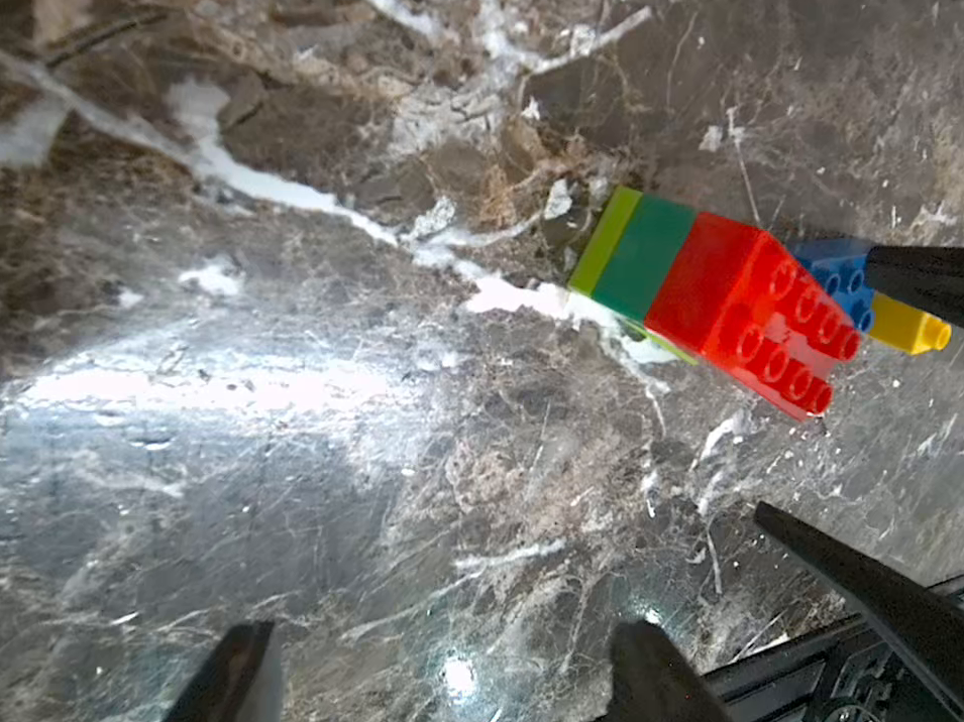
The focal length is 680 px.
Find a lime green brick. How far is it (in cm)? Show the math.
Pixel: (628, 198)
Endpoints: (578, 290), (629, 189)
Apparent size = sqrt((629 - 578)^2 + (290 - 189)^2) = 113 px
True size ≈ 3.1 cm
Depth = focal length * true size / apparent size = 680 * 3.1 / 113 = 18.7 cm
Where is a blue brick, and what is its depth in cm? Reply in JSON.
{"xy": [837, 260], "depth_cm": 24.1}
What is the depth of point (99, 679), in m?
0.15
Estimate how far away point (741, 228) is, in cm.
16.5
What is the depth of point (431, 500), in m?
0.19
